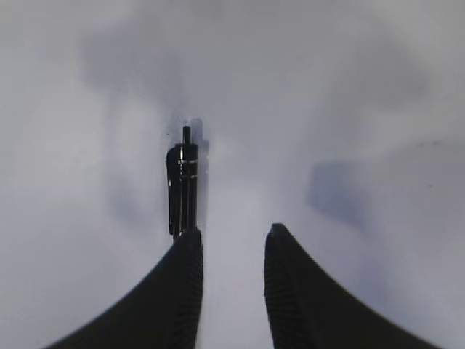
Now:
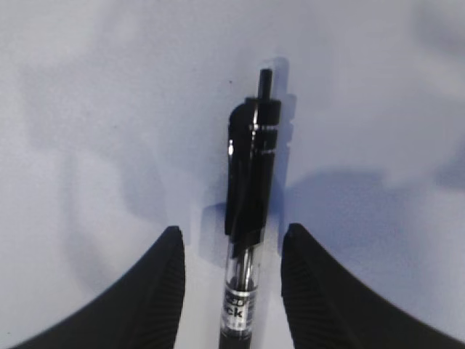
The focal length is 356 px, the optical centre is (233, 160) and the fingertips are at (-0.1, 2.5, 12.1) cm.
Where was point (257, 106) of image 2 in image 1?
[182, 149]
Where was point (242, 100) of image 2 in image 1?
[173, 145]
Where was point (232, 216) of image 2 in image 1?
[171, 219]
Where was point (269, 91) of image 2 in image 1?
[190, 139]
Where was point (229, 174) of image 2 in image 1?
[169, 193]
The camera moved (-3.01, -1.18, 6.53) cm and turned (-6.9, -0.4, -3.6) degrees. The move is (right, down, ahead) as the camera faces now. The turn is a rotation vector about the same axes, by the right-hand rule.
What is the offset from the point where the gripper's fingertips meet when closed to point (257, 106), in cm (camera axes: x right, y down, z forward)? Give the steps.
Same point in image 1: (182, 149)
Lens distortion: small
Corrected for the turn = (182, 149) rotated by (6.9, 0.4, 3.6) degrees = (186, 103)
Shift in x = 186 - 257 = -71 px
Pixels from centre = 186 - 233 = -47 px
Depth = (focal length · move right - pixels from centre · move ahead) / shift = (356 · (-3.01) - (-47) · 6.53) / (-71) = (-1071.56 - (-306.91)) / (-71) = -764.65 / (-71) = 10.8 cm
Right of the camera = (x - centre x) · depth / focal length = (257 - 233) · 10.8 / 356 = 0.7 cm
Down from the camera = (y - centre y) · depth / focal length = (106 - 160) · 10.8 / 356 = -1.6 cm
From the fingertips = (right, down, depth) - fingertips = (0.7, -1.6, 10.8) - (-0.1, 2.5, 12.1) = (0.8, -4.1, -1.3) cm
Would the fingertips close on that exact spot? no
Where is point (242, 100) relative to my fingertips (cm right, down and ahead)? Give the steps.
Same point in image 1: (173, 145)
Lens distortion: small
Corrected for the turn = (173, 145) rotated by (6.9, 0.4, 3.6) degrees = (177, 98)
Shift in x = 177 - 242 = -65 px
Pixels from centre = 177 - 233 = -56 px
Depth = (focal length · move right - pixels from centre · move ahead) / shift = (356 · (-3.01) - (-56) · 6.53) / (-65) = (-1071.56 - (-365.68)) / (-65) = -705.88 / (-65) = 10.9 cm
Right of the camera = (x - centre x) · depth / focal length = (242 - 233) · 10.9 / 356 = 0.3 cm
Down from the camera = (y - centre y) · depth / focal length = (100 - 160) · 10.9 / 356 = -1.8 cm
From the fingertips = (right, down, depth) - fingertips = (0.3, -1.8, 10.9) - (-0.1, 2.5, 12.1) = (0.4, -4.3, -1.2) cm
Would the fingertips close on that exact spot? no
